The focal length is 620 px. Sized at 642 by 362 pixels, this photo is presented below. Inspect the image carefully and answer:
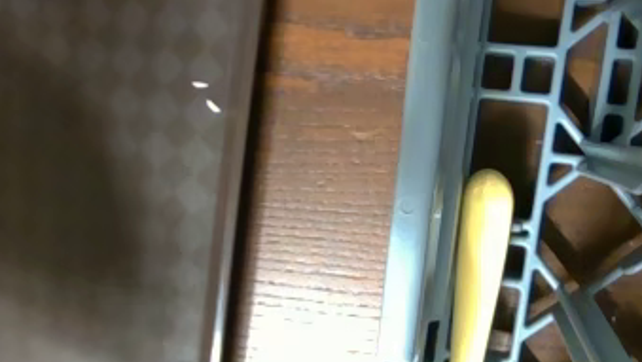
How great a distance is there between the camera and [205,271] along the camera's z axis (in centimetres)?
26.8

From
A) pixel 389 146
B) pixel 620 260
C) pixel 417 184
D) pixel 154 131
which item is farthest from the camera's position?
pixel 154 131

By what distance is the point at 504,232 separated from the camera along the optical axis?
0.207m

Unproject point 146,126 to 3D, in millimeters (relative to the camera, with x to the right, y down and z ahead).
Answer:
(-75, -23, 269)

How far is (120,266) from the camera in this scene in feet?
0.915

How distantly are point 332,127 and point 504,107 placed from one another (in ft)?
0.223

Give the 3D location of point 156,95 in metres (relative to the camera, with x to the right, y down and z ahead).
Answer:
(-0.070, -0.036, 0.267)

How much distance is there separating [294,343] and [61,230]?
0.120 metres

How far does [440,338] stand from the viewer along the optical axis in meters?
0.229

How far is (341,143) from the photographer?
9.90 inches

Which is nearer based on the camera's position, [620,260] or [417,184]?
[417,184]

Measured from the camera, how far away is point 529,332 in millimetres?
222

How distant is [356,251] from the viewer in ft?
0.833

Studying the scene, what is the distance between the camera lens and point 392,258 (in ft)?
0.484

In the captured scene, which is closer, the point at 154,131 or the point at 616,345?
the point at 616,345

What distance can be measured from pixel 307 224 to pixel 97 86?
0.361ft

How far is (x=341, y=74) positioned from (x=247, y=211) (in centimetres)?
7.0

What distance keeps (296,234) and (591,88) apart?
0.127 meters

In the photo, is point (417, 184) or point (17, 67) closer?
point (417, 184)

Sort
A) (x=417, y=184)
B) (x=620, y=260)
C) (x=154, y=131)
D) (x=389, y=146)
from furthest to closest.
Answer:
(x=154, y=131) > (x=389, y=146) > (x=620, y=260) > (x=417, y=184)

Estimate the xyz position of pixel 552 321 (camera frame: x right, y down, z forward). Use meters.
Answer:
(0.085, 0.051, 0.219)

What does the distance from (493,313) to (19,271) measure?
21.8cm

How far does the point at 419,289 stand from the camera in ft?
0.486
